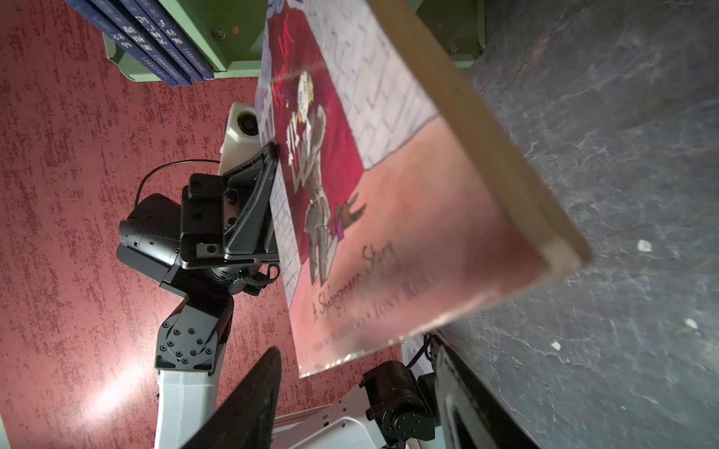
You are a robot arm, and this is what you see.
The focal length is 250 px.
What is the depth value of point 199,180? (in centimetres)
20.2 centimetres
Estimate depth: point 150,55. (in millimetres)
178 millimetres
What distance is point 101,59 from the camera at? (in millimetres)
526 millimetres
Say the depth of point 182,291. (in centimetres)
26.0 centimetres
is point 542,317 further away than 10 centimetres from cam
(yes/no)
yes
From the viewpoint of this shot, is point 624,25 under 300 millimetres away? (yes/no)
yes
